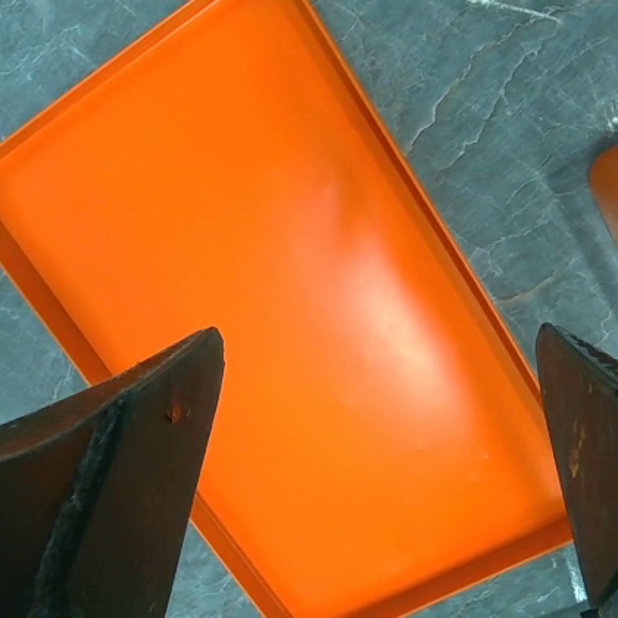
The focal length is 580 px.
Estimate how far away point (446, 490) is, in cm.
31.2
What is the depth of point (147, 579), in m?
0.102
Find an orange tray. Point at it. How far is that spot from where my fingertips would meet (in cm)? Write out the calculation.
Where the fingertips would meet: at (378, 339), depth ≈ 14.9 cm
Orange tray: at (221, 183), depth ≈ 28.4 cm
Ahead = object depth − fingertip depth = 28.4 − 14.9 = 13.5 cm
Right of the fingertips ≈ -7.9 cm
Down from the fingertips ≈ -6.0 cm
Distance = √(ahead² + right² + down²) = √(13.5² + (-7.9)² + (-6.0)²) = 16.8 cm
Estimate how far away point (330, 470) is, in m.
0.315
